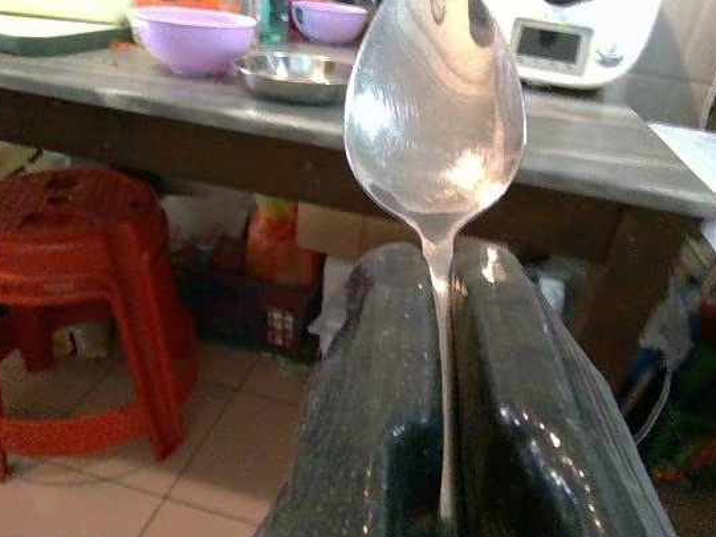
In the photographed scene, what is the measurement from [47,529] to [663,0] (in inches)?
56.45

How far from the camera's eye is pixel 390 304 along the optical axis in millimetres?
74

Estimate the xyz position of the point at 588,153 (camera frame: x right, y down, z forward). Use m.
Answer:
(0.234, -0.118, 0.529)

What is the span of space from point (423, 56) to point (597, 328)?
523mm

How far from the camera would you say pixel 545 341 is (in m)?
0.07

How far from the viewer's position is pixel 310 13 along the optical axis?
910mm

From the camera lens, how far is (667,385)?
82.9 centimetres

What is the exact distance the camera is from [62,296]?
0.85 metres

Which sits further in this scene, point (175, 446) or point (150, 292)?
point (175, 446)

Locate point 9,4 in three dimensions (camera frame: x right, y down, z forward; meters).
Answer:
(-0.475, -0.361, 0.735)

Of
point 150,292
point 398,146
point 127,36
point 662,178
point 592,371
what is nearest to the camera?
point 592,371

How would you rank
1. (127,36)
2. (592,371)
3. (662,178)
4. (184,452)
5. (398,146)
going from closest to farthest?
1. (592,371)
2. (398,146)
3. (662,178)
4. (127,36)
5. (184,452)

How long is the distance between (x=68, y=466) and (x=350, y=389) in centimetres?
113.1

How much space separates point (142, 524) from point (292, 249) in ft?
1.92

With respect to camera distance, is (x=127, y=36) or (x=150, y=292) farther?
(x=150, y=292)

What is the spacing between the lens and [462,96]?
0.372ft

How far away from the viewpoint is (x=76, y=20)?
0.76 metres

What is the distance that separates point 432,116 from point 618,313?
20.07 inches

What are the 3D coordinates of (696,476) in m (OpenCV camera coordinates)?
(0.628, 0.386, 0.973)

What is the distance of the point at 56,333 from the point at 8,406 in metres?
0.17

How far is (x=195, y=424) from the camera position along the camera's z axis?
110.7 cm

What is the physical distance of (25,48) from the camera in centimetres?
62.9

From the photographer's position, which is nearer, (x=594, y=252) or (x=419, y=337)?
(x=419, y=337)
